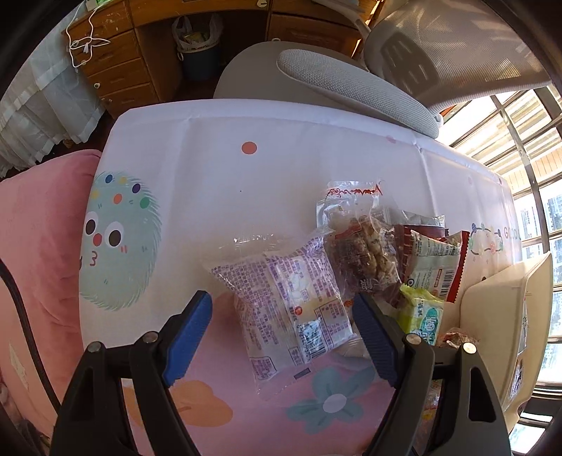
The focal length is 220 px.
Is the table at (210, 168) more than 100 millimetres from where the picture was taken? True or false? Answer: True.
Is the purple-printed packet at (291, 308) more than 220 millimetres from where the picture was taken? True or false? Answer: False.
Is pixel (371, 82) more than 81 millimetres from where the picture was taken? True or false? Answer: True.
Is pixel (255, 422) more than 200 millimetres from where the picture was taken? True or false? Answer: False.
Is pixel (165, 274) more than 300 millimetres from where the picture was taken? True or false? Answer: False.
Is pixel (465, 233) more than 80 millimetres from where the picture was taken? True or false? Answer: True.
